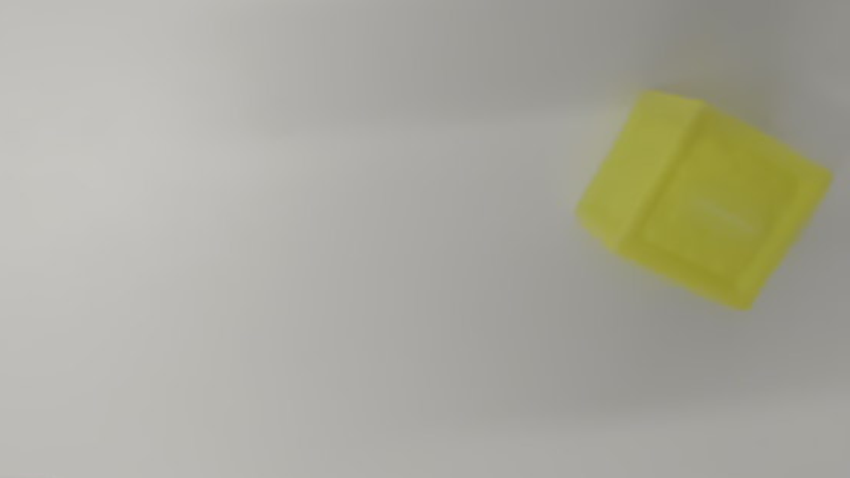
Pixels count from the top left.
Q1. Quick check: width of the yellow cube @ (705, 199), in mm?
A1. Probably around 71 mm.

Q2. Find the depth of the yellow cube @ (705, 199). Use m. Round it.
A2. About 0.25 m from the camera.

